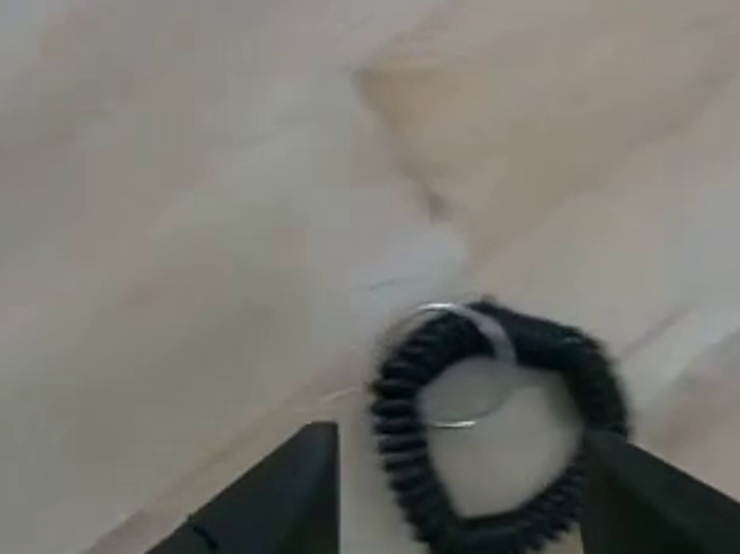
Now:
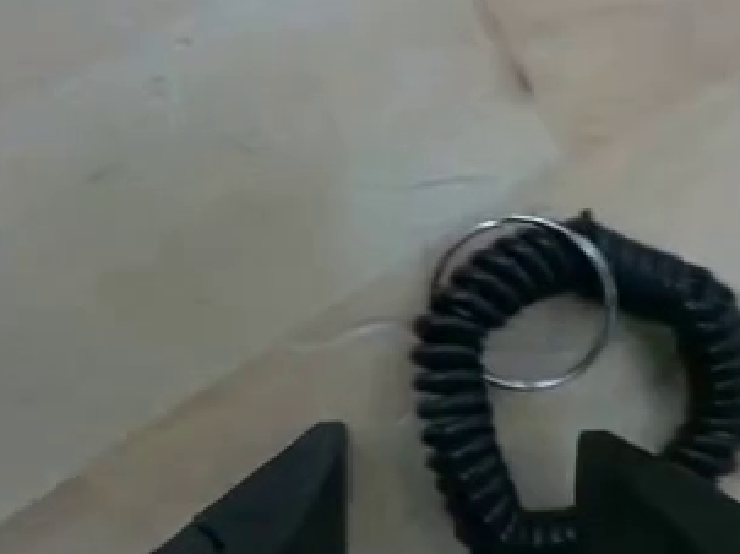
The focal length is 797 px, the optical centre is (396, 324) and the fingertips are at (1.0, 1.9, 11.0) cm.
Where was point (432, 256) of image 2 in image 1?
[379, 337]
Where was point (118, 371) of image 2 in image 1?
[163, 436]
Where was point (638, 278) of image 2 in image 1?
[531, 340]
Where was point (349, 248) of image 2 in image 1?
[319, 337]
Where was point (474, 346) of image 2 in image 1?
[412, 399]
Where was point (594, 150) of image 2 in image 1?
[495, 250]
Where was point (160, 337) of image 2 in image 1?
[191, 410]
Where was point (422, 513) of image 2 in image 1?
[386, 525]
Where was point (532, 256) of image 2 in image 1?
[452, 330]
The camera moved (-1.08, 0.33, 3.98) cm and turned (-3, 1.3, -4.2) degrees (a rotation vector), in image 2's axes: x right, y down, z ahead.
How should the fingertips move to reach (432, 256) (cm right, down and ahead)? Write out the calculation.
Same point in image 1: (379, 337)
Lens distortion: small
Without the rotation = (379, 337) rotated by (3, -1.3, 4.2) degrees = (362, 293)
Shift in x = 362 - 432 = -70 px
Pixels from centre = 362 - 396 = -34 px
Depth = (focal length * move right - pixels from centre * move ahead) / shift = (797 * (-1.08) - (-34) * 3.98) / (-70) = (-860.76 - (-135.32)) / (-70) = -725.44 / (-70) = 10.4 cm
Right of the camera = (x - centre x) * depth / focal length = (432 - 396) * 10.4 / 797 = 0.5 cm
Down from the camera = (y - centre y) * depth / focal length = (256 - 324) * 10.4 / 797 = -0.9 cm
Offset = (right, down, depth) - fingertips = (0.5, -0.9, 10.4) - (1.0, 1.9, 11.0) = (-0.5, -2.8, -0.6) cm
Between the fingers? no
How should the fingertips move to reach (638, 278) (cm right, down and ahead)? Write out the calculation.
Same point in image 1: (531, 340)
Lens distortion: small
Without the rotation = (531, 340) rotated by (3, -1.3, 4.2) degrees = (512, 307)
Shift in x = 512 - 638 = -126 px
Pixels from centre = 512 - 396 = 116 px
Depth = (focal length * move right - pixels from centre * move ahead) / shift = (797 * (-1.08) - 116 * 3.98) / (-126) = (-860.76 - 461.68) / (-126) = -1322.44 / (-126) = 10.5 cm
Right of the camera = (x - centre x) * depth / focal length = (638 - 396) * 10.5 / 797 = 3.2 cm
Down from the camera = (y - centre y) * depth / focal length = (278 - 324) * 10.5 / 797 = -0.6 cm
Offset = (right, down, depth) - fingertips = (3.2, -0.6, 10.5) - (1.0, 1.9, 11.0) = (2.2, -2.5, -0.5) cm
Between the fingers? no
